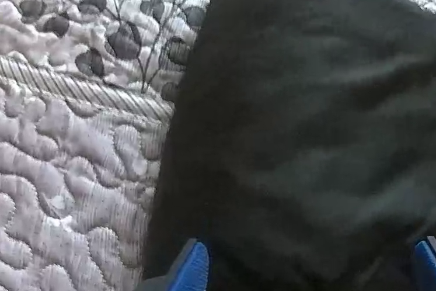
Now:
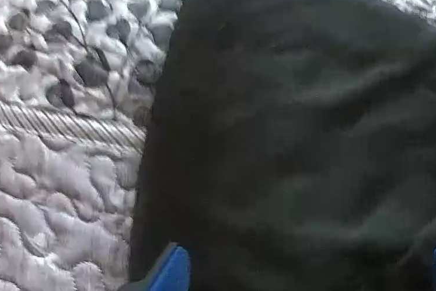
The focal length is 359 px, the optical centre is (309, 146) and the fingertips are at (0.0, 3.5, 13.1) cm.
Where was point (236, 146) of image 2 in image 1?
[262, 118]
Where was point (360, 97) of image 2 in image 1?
[381, 84]
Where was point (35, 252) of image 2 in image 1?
[52, 213]
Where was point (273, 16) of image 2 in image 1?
[303, 1]
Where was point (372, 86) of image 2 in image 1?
[392, 74]
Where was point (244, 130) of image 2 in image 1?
[271, 103]
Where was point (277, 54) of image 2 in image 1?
[305, 36]
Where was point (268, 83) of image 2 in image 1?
[294, 63]
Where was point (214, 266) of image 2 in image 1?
[236, 229]
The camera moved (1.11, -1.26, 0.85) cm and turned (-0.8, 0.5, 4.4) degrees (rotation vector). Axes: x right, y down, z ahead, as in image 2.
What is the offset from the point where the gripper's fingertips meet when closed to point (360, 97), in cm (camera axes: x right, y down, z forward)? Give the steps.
Same point in image 1: (381, 84)
Lens distortion: small
Corrected for the turn = (381, 84) rotated by (0.8, -0.5, -4.4) degrees = (373, 74)
Shift in y = 74 - 97 = -23 px
Pixels from centre = 74 - 146 = -72 px
Depth = (focal length * move down - pixels from centre * move ahead) / shift = (359 * (-1.26) - (-72) * 0.85) / (-23) = (-452.34 - (-61.2)) / (-23) = -391.14 / (-23) = 17.0 cm
Right of the camera = (x - centre x) * depth / focal length = (360 - 309) * 17.0 / 359 = 2.4 cm
Down from the camera = (y - centre y) * depth / focal length = (97 - 146) * 17.0 / 359 = -2.3 cm
From the fingertips = (right, down, depth) - fingertips = (2.4, -2.3, 17.0) - (0.0, 3.5, 13.1) = (2.4, -5.8, 3.9) cm
Between the fingers? no
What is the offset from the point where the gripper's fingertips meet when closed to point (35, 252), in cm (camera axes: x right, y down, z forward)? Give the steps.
Same point in image 1: (52, 213)
Lens distortion: too large to triangulate
Estimated depth: about 15.1 cm
Right of the camera: about -15.3 cm
Down from the camera: about 5.9 cm
From the fingertips = (right, down, depth) - fingertips = (-15.3, 5.9, 15.1) - (0.0, 3.5, 13.1) = (-15.3, 2.4, 2.0) cm
Between the fingers? no
